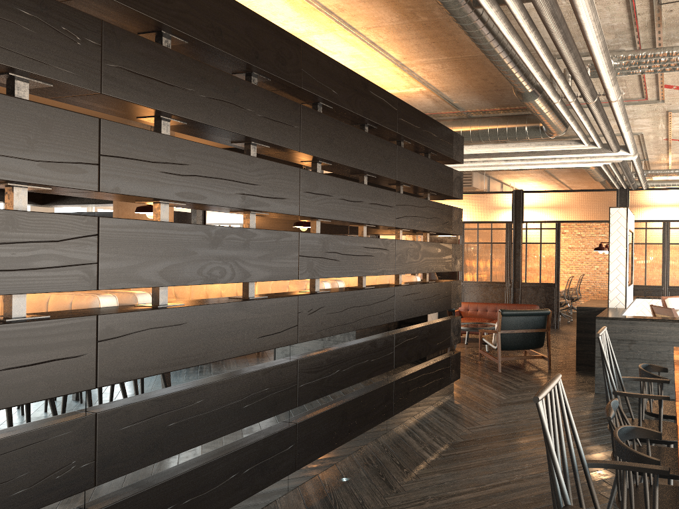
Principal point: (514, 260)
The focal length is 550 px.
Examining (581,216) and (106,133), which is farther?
(581,216)

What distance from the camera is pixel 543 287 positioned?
11.5 meters

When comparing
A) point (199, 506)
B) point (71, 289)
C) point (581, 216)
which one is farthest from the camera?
point (581, 216)

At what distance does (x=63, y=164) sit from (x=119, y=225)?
0.99 feet

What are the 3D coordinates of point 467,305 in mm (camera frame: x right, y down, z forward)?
(-859, 835, 10046)

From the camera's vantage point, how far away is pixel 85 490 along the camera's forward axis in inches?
83.7

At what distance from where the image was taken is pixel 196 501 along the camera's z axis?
2.63 metres

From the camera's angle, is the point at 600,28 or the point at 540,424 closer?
the point at 600,28

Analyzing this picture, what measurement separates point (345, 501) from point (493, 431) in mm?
1579

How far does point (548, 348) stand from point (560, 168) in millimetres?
2624

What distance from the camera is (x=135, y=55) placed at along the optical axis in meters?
2.30

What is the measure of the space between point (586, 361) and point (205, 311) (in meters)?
5.19

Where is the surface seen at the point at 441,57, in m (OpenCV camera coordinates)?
(-0.61, -1.68, 4.57)

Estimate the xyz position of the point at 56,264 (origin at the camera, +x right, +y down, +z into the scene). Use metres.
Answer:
(-1.67, 0.02, 2.01)

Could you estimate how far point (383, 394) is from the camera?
4.35 metres

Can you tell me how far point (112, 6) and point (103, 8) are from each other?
55 mm

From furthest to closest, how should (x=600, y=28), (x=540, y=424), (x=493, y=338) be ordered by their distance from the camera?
(x=493, y=338)
(x=540, y=424)
(x=600, y=28)

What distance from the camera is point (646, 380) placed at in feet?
11.1

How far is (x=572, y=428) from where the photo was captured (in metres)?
1.96

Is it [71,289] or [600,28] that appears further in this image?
[600,28]

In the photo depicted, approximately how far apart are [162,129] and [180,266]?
65 cm

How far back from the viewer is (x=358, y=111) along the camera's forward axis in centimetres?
394

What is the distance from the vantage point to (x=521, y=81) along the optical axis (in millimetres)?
4233
